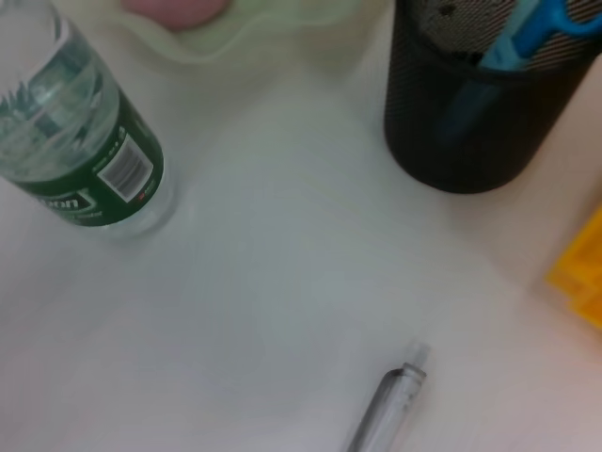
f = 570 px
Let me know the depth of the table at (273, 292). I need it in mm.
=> 273 millimeters
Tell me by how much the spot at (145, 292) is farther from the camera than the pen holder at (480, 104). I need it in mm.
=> 65 millimeters
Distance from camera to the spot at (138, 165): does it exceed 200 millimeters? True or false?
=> True
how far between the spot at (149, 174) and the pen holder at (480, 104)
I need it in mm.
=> 143 millimeters
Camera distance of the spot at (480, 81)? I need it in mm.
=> 199 millimeters
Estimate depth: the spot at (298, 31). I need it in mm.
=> 325 millimeters
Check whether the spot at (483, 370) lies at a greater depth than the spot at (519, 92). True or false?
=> True
